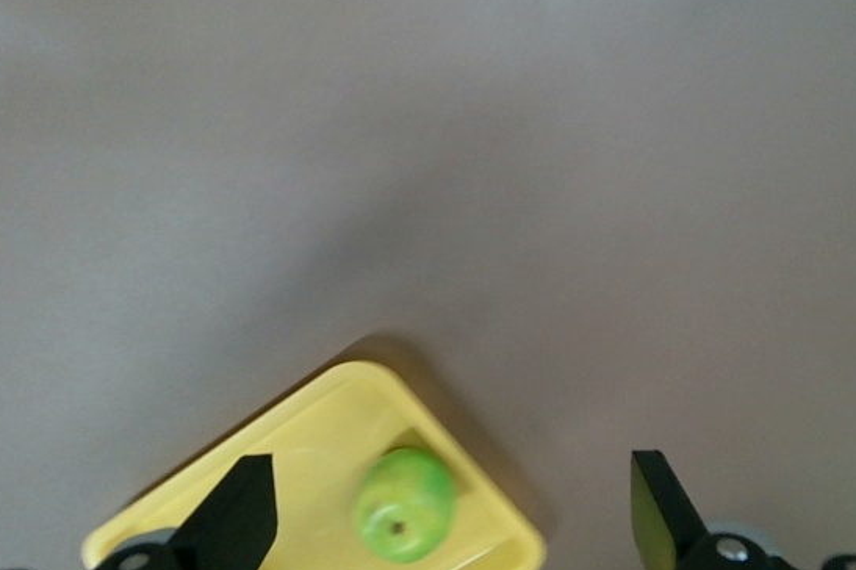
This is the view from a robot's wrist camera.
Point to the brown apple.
No brown apple in view, so I can't say.
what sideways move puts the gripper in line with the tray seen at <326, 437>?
Left 13.0 centimetres.
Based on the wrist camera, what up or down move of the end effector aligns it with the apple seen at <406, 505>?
Down 17.7 centimetres.
